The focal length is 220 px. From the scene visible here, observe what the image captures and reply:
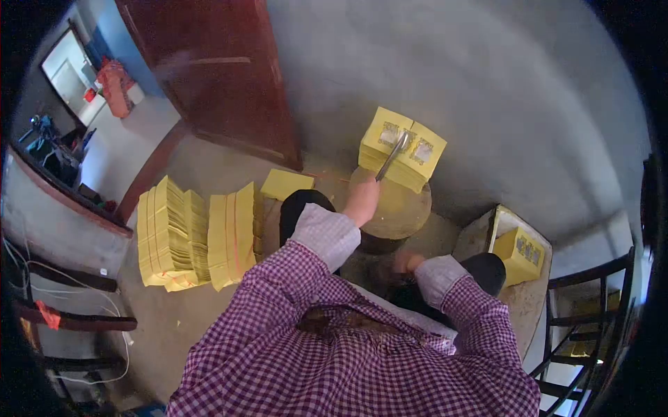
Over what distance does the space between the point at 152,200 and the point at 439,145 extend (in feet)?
3.663

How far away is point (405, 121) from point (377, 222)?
0.984ft

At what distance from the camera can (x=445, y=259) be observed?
1.364ft

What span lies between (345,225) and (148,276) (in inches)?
32.59

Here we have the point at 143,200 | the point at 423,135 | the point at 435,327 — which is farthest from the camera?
the point at 143,200

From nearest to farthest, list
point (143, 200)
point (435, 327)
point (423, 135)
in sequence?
point (435, 327), point (423, 135), point (143, 200)

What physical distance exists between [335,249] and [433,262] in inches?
8.91

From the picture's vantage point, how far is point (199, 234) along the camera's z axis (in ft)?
2.808

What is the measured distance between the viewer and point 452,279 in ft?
1.212

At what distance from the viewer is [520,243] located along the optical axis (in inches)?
22.09

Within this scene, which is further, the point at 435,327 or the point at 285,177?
the point at 285,177

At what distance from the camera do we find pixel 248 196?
839 millimetres

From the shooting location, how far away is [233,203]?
2.719ft

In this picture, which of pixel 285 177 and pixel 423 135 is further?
pixel 285 177

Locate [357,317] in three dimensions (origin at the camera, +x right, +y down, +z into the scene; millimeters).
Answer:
(56, 219, 385)

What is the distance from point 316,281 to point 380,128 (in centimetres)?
43.0

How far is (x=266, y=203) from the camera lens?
96.9 centimetres

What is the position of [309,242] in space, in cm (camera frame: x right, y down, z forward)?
(-3.3, 5.9, 35.9)

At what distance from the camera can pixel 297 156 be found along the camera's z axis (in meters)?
0.911

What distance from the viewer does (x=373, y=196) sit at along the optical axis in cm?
46.1

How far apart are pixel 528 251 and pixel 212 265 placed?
1.276 meters

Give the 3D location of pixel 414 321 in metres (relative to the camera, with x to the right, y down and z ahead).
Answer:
(0.187, 0.251, 0.398)
